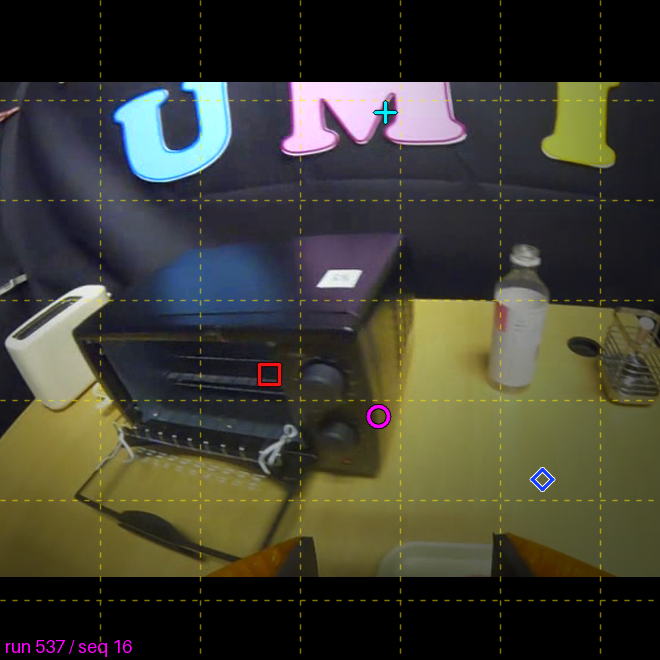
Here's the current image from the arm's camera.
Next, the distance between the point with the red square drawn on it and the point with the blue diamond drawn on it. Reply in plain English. About 33.7 cm.
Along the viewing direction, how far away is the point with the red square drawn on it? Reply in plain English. Maybe 46.5 cm.
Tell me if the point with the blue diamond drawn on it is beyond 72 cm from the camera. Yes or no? no
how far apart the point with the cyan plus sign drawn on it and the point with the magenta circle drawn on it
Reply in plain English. About 65.0 cm.
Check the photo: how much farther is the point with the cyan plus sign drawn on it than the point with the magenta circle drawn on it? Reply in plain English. The point with the cyan plus sign drawn on it is 31.2 cm farther back.
